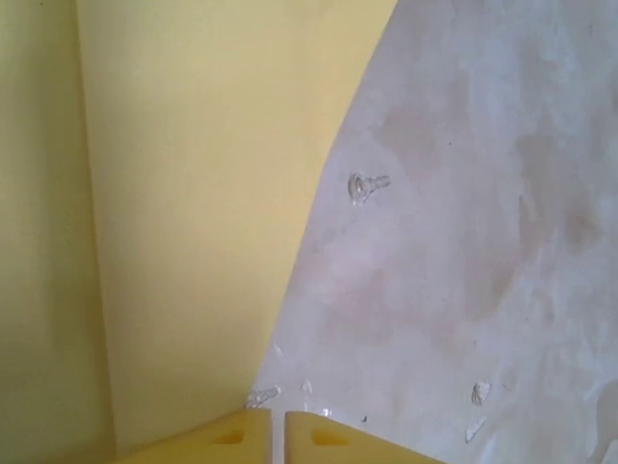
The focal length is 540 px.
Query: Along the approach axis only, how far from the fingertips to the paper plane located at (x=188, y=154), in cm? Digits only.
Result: 1.8
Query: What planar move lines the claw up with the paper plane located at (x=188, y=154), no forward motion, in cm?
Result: 1.5 to the left; 4.5 up
